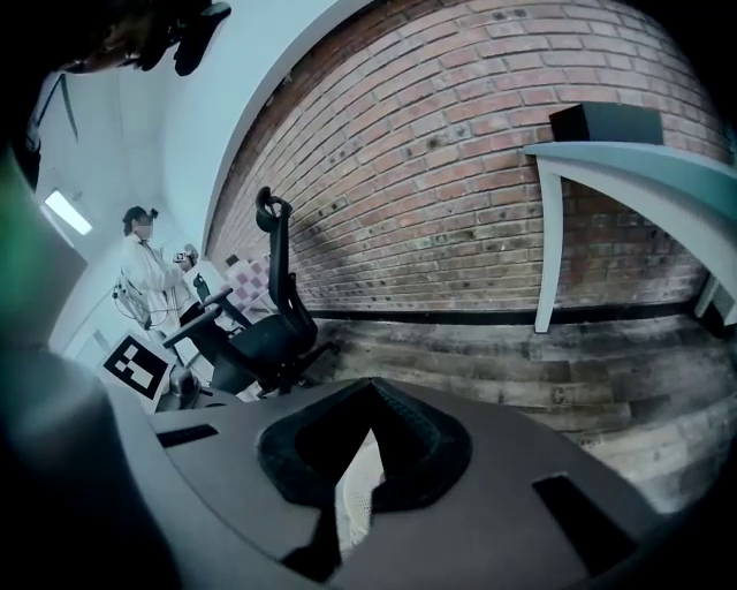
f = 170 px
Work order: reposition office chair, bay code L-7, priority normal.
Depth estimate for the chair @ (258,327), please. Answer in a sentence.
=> The chair @ (258,327) has a depth from the camera of 90.8 centimeters.
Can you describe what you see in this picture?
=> I see a room with a brick wall, a black office chair, a pale table with a dark object on it, and a person in light clothing standing on the left.
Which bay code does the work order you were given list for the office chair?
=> The work order lists bay code L-7.
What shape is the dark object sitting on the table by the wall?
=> Rectangular, like a box
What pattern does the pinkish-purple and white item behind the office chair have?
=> It has a checkered pattern.
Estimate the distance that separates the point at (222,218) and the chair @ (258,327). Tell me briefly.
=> Straight-line distance, the point at (222,218) to the chair @ (258,327): 139.5 centimeters.
